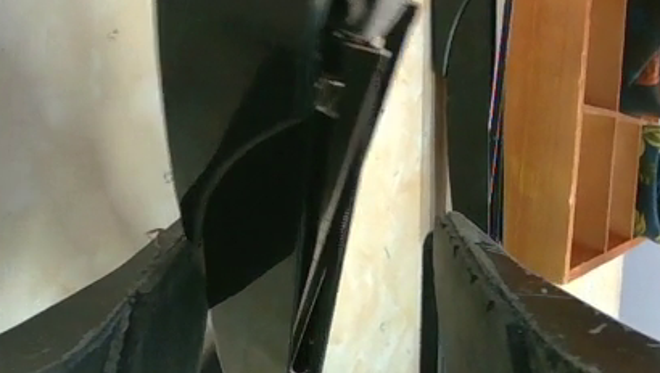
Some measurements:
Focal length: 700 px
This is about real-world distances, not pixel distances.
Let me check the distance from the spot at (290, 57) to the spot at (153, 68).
Around 3.5 inches
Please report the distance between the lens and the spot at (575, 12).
Around 13.2 inches
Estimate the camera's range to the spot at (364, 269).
Around 10.8 inches
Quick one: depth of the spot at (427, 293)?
Around 12.6 inches
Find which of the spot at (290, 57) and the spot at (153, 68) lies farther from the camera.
The spot at (153, 68)
